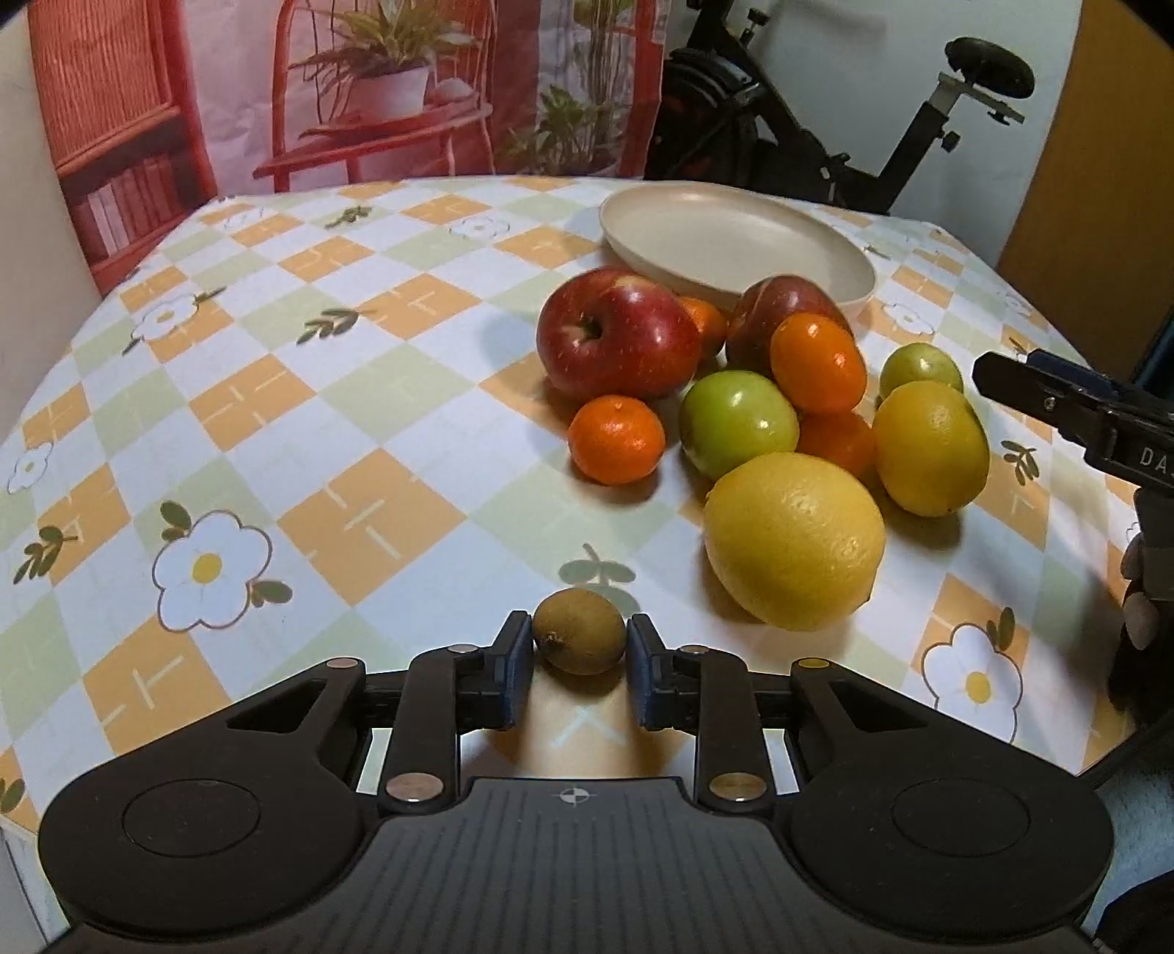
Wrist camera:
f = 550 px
To pick up the red apple at (613, 332), how wide is it across? Give it in inches. Tell me briefly.
Maybe 2.6 inches.
The beige plate — depth? Give it in inches. Tell me briefly.
About 14.4 inches.
From where this photo was taken, how far away is the exercise bike at (715, 94)? Give it in inches. Tell me briefly.
Around 41.1 inches.
